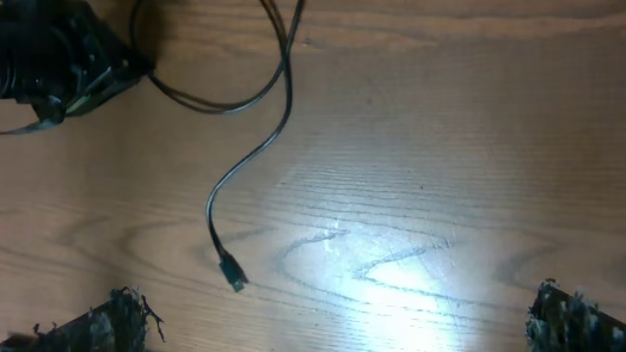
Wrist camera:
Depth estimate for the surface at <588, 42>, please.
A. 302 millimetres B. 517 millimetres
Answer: A
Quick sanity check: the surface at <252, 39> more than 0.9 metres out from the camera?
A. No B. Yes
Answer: A
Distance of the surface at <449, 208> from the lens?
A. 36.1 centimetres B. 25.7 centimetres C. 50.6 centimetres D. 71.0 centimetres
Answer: A
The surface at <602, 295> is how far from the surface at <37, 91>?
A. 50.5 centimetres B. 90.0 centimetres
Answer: A
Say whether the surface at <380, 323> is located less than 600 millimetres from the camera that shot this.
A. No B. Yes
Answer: B
